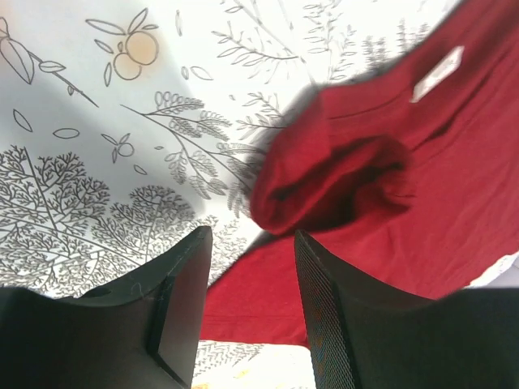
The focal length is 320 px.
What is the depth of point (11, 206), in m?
0.11
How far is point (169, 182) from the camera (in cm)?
13.6
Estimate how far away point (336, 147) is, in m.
0.16
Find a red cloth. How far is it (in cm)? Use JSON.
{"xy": [404, 186], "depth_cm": 17.3}
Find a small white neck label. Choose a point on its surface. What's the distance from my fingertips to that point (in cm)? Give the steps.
Where the fingertips would meet: pixel (250, 235), depth ≈ 14.9 cm
Small white neck label: pixel (451, 62), depth ≈ 16.4 cm
Ahead = object depth − fingertip depth = 16.4 − 14.9 = 1.5 cm
Right of the fingertips ≈ 10.5 cm
Down from the fingertips ≈ -8.8 cm
Straight-line distance = √(ahead² + right² + down²) = √(1.5² + 10.5² + (-8.8)²) = 13.8 cm
